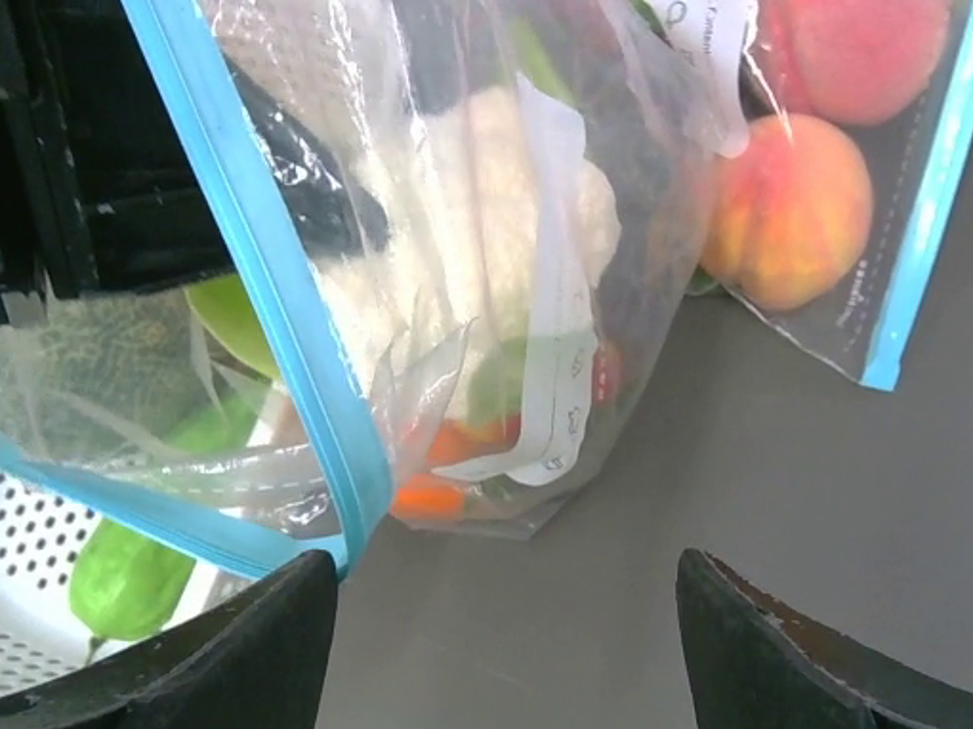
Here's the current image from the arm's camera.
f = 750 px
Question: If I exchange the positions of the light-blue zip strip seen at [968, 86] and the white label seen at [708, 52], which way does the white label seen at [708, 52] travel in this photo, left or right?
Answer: right

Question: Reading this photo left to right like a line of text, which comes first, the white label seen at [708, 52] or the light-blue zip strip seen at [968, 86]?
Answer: the white label

